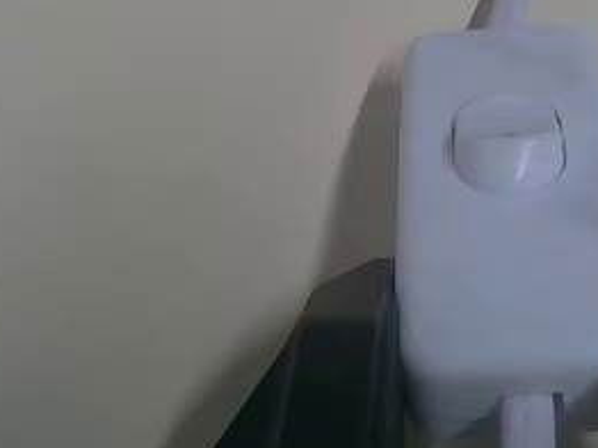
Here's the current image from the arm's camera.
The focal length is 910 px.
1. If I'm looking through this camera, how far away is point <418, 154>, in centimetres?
9.5 cm or so.
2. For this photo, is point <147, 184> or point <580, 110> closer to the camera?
Going with point <580, 110>.
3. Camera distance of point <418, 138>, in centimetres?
It's 9.7 cm away.
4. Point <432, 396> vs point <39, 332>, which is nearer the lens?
Point <432, 396> is nearer the lens.
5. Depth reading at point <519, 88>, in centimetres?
Close to 10.0 cm.
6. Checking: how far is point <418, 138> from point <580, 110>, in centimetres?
approx 1.8 cm
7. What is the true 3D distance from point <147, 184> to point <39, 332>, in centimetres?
Straight line: 2.3 cm.
